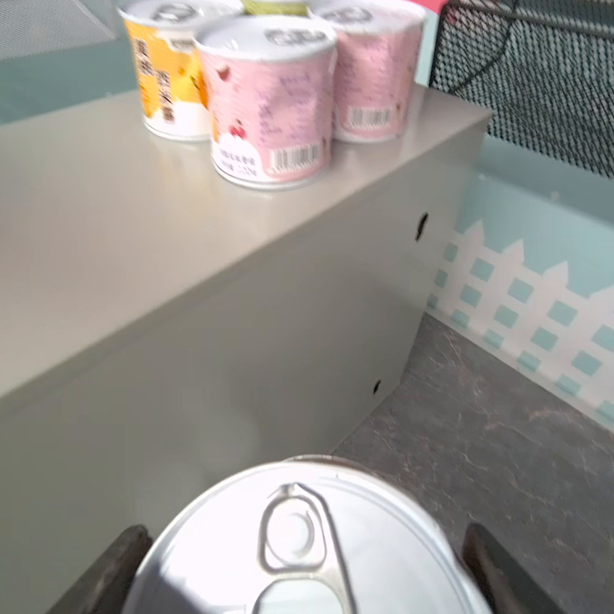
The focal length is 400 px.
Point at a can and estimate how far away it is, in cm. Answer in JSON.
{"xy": [265, 55], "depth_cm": 18.7}
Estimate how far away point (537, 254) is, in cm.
53.8
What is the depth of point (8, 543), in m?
0.17
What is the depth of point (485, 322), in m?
0.65
